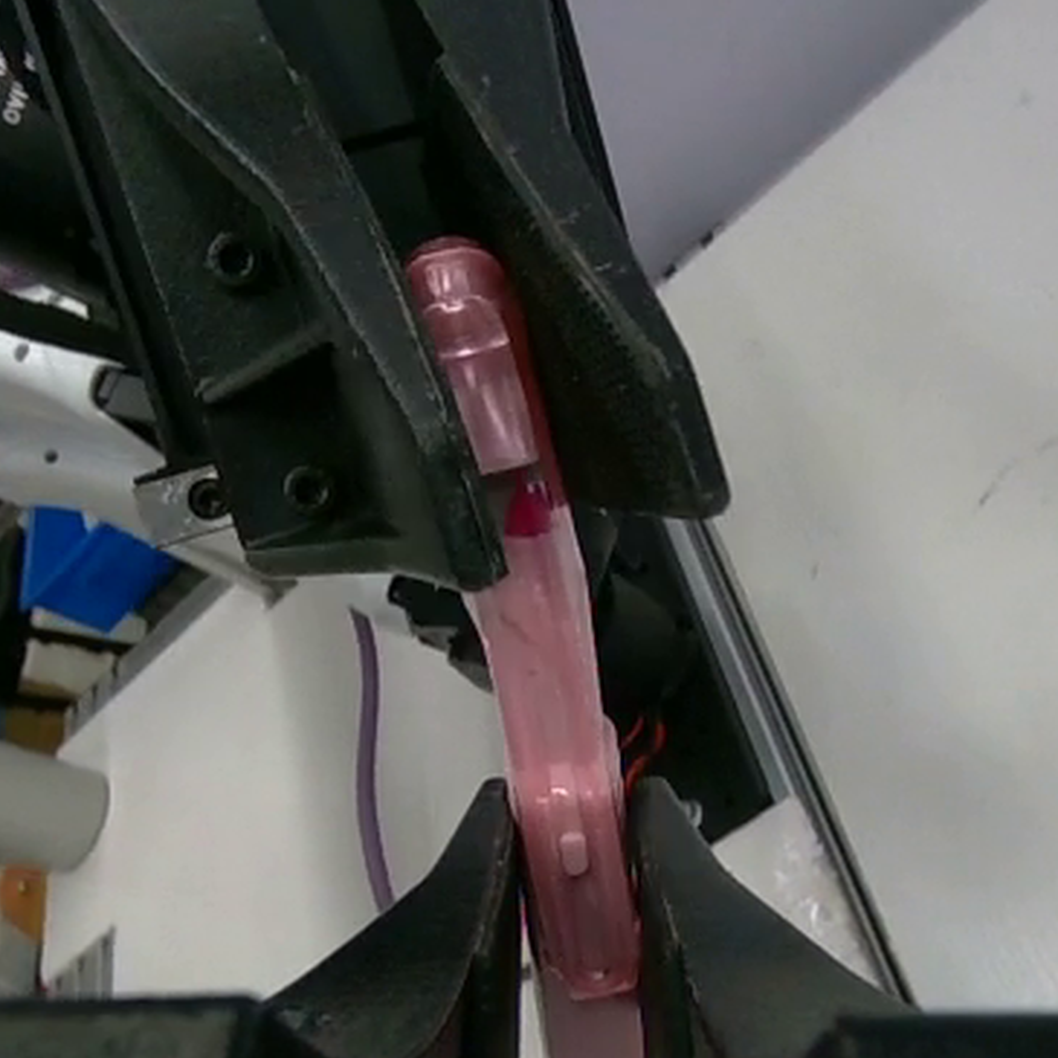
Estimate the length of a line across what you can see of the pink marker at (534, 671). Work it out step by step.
Physical size ~ 1.1 cm
Edge pixels: (492, 679), (595, 660)
Size in the image = sqrt((595 - 492)**2 + (679 - 660)**2) = 105 px
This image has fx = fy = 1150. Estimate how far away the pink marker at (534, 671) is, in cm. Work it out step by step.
Distance from the camera = focal length * physical size / size in the image = 1150 * 1.1 / 105 = 12.0 cm
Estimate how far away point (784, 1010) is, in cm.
7.4
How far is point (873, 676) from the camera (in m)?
0.475
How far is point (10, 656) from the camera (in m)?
1.808
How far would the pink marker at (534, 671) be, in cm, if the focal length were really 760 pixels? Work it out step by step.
Distance from the camera = focal length * physical size / size in the image = 760 * 1.1 / 105 = 8.0 cm
